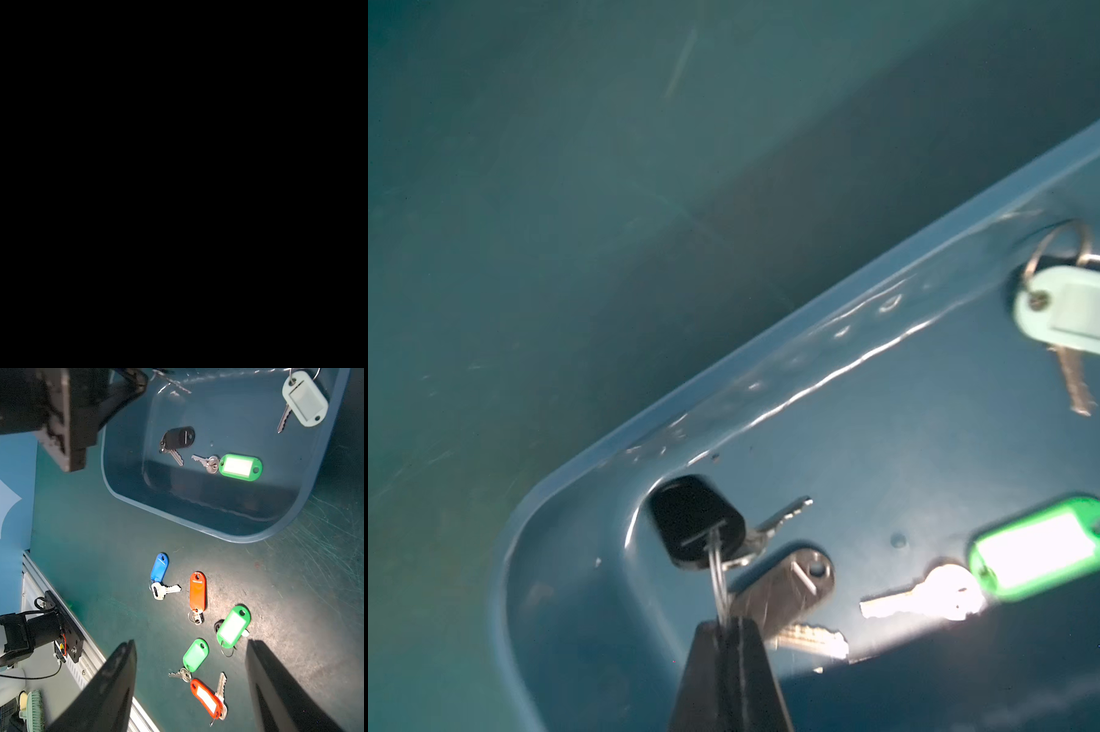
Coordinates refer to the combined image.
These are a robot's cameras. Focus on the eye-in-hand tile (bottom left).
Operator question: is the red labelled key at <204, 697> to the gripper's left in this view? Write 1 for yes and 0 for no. 0
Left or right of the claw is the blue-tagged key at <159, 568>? left
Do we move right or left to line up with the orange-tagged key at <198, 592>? right
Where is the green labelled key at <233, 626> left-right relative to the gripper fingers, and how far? right by 48 mm
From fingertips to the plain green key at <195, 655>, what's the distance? 191 mm
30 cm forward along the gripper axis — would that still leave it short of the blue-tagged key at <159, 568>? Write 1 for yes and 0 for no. 0
